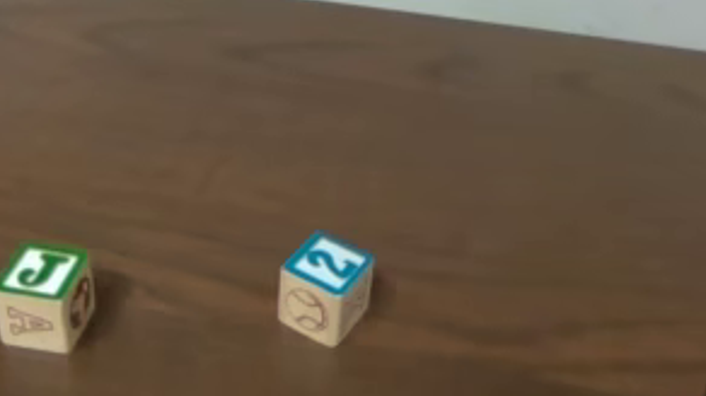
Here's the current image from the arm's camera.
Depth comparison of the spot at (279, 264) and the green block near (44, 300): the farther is the spot at (279, 264).
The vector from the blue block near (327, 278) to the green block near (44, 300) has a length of 11.1 cm.
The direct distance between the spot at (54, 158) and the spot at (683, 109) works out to 40.0 cm.
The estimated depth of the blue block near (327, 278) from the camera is 32.6 cm.
